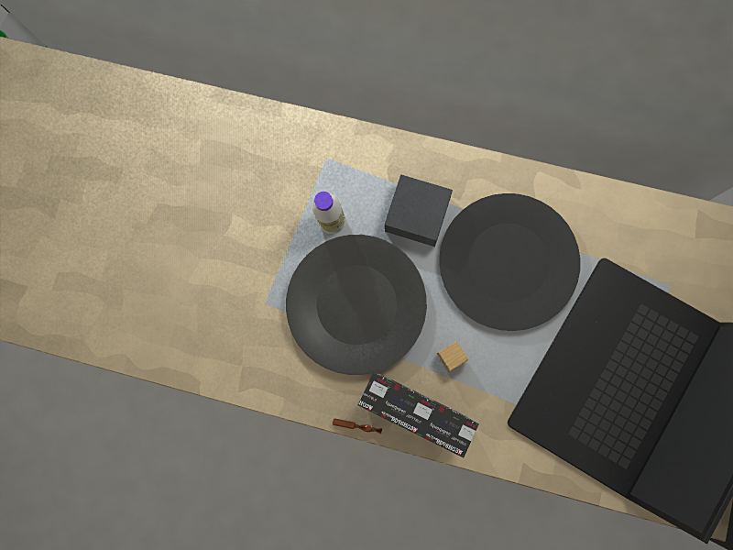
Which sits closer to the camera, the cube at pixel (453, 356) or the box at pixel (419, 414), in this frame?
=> The box.
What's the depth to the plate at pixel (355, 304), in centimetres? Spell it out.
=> One hundred eighteen centimetres.
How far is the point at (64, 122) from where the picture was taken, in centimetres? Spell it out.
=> One hundred twenty-seven centimetres.
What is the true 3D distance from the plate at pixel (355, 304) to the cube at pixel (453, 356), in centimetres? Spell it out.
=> Twenty centimetres.
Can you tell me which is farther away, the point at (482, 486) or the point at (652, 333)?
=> The point at (482, 486).
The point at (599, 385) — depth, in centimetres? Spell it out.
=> One hundred thirteen centimetres.
